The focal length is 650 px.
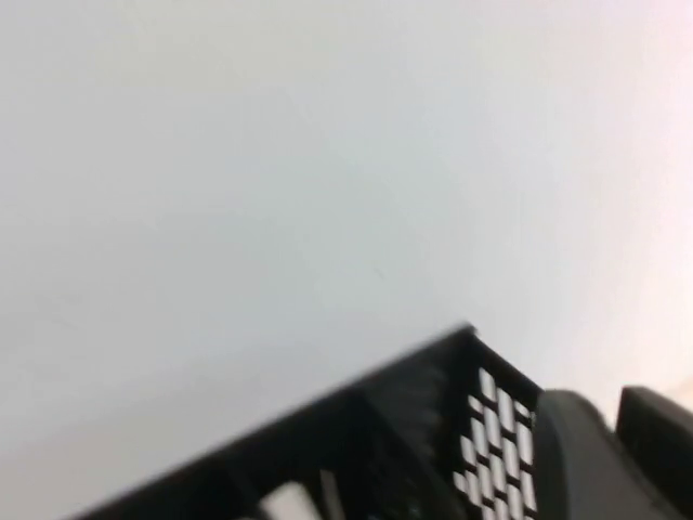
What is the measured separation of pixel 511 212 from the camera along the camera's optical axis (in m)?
0.416

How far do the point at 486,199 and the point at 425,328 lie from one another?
93 millimetres

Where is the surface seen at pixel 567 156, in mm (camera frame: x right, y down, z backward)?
(145, -72, -423)

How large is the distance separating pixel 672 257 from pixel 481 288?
264 millimetres

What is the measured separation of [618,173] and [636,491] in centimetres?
42.8

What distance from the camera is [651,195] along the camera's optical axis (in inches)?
19.87

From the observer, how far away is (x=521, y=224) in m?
0.424

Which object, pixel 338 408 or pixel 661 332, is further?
pixel 661 332

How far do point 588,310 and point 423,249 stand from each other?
218 mm

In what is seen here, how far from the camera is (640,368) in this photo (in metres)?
0.668

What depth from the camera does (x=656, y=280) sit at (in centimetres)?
59.7

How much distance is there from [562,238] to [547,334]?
95mm

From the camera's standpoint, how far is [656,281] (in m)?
0.598

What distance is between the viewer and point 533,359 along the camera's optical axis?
524 mm

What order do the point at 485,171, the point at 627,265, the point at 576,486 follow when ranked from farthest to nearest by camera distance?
the point at 627,265 → the point at 485,171 → the point at 576,486

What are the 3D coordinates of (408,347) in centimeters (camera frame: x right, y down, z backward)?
(4.4, 5.2, -43.1)

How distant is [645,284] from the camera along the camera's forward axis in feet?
1.922

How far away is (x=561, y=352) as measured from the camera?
0.549 m

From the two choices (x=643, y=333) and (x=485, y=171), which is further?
(x=643, y=333)

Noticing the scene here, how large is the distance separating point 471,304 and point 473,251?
41mm

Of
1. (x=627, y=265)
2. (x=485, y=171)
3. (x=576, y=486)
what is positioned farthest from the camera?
(x=627, y=265)

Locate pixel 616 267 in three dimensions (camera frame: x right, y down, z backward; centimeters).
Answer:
(22.1, -0.1, -53.1)

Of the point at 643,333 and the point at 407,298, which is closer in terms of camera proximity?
the point at 407,298
